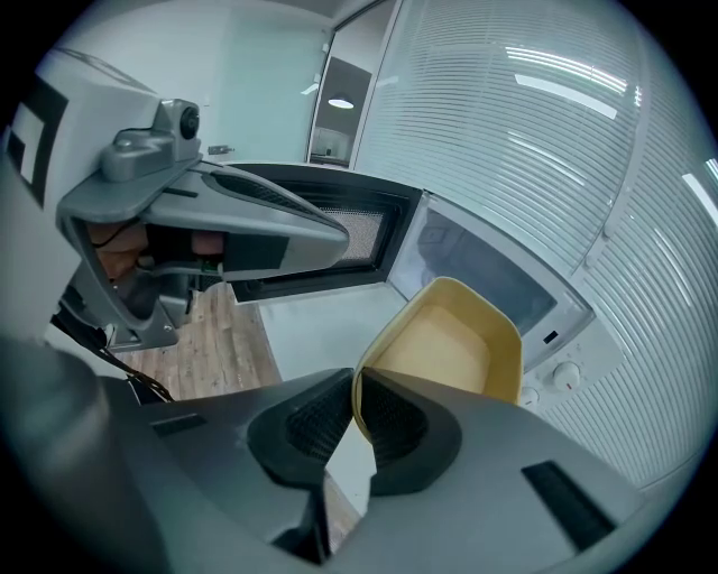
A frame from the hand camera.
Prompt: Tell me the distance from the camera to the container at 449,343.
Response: roughly 159mm

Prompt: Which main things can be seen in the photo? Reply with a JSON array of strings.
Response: ["yellow container", "microwave", "robot grippers", "window blinds", "wood-look floor", "white table"]

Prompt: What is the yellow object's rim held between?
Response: Its rim is held between the two dark tips of the gripper.

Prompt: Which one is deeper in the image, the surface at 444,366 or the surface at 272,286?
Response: the surface at 272,286

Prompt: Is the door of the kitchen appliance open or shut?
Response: The appliance's door is open.

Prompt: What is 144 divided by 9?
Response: 144 divided by 9 is 16.

